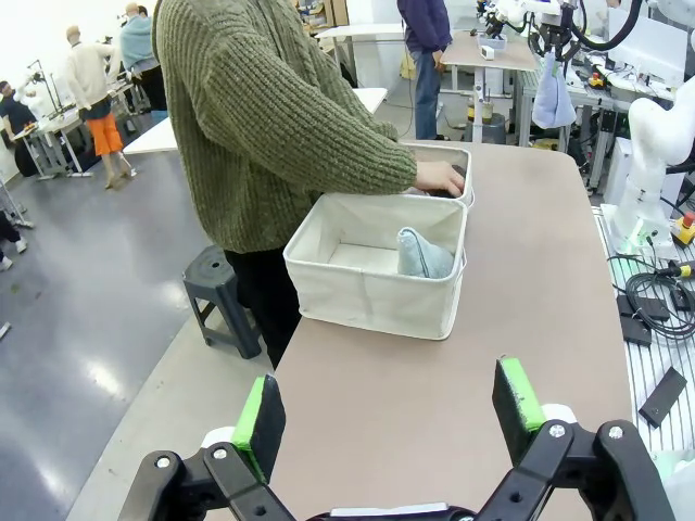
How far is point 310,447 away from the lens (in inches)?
20.83

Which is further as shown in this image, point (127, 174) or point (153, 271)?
point (127, 174)

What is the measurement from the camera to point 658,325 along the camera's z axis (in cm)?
69.8

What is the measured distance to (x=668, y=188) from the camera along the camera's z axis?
1.732 m

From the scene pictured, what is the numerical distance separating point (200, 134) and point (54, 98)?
4.933 metres

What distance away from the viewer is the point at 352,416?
56.0 cm

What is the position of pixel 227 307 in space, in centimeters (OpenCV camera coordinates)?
(-48.6, 17.2, 156.1)

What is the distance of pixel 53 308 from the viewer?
7.030ft

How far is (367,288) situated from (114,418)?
1.601m

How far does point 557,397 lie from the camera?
1.729ft

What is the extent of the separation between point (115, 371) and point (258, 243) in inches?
58.72

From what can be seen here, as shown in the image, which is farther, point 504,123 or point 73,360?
point 504,123

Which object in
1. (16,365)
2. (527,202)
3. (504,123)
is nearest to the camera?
(527,202)

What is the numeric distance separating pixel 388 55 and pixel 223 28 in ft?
12.060

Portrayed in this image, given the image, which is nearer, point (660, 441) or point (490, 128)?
point (660, 441)

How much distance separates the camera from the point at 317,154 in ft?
1.849

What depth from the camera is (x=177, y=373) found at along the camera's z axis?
170.1cm

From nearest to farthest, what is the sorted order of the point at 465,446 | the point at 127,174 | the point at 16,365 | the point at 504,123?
the point at 465,446, the point at 16,365, the point at 504,123, the point at 127,174

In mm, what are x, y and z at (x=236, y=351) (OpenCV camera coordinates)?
(-515, 401, 1771)

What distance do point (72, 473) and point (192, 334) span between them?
958 millimetres

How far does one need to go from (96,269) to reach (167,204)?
2.640 ft

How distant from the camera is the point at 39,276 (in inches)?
96.08

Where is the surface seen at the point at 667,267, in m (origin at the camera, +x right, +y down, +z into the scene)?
(0.895, 0.005, 0.838)
